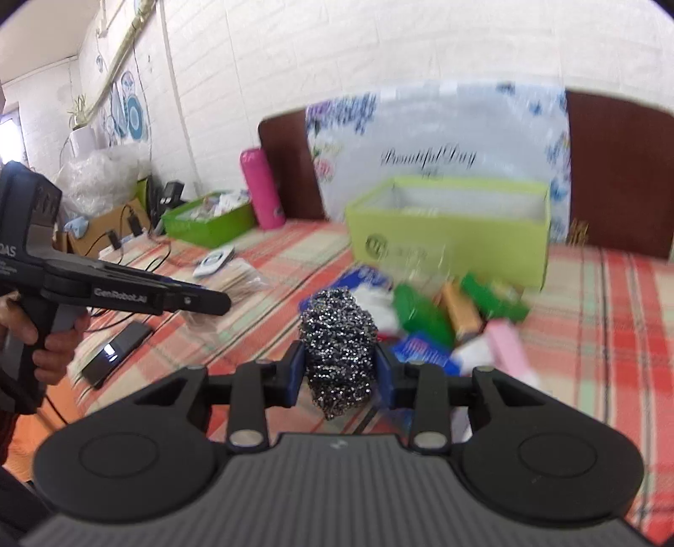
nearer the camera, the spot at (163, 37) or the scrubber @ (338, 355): the scrubber @ (338, 355)
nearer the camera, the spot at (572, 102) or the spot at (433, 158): the spot at (572, 102)
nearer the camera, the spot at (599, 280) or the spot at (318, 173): the spot at (599, 280)
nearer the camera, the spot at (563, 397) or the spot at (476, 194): the spot at (563, 397)
